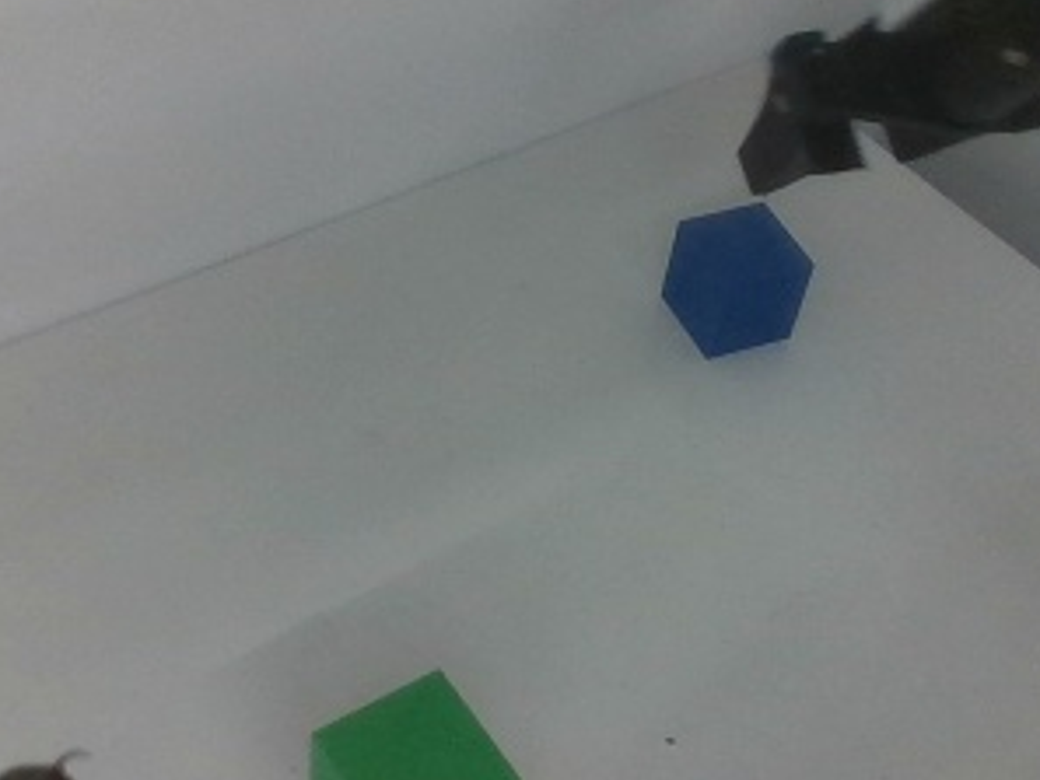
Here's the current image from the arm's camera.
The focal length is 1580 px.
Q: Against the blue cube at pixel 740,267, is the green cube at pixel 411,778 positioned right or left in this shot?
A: Left.
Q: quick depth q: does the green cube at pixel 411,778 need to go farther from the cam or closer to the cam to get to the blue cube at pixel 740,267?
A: Farther.
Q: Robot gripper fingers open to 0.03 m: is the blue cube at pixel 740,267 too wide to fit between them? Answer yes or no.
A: Yes.
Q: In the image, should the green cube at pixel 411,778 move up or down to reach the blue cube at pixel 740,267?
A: Up.
